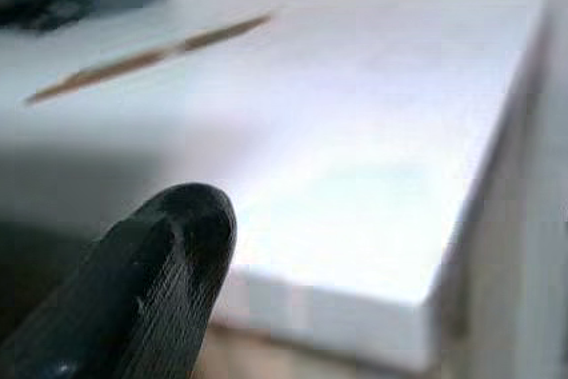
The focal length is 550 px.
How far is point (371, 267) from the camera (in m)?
0.227
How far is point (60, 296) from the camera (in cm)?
6.6
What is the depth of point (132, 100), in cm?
42.3
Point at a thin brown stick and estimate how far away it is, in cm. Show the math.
Location: (150, 59)
Opposite edges: (31, 95), (271, 18)
Span in the image = sqrt((271 - 31)^2 + (95 - 18)^2) = 252 px
True span ≈ 23.9 cm
Depth = focal length * true span / span in the image = 550 * 23.9 / 252 = 52.2 cm
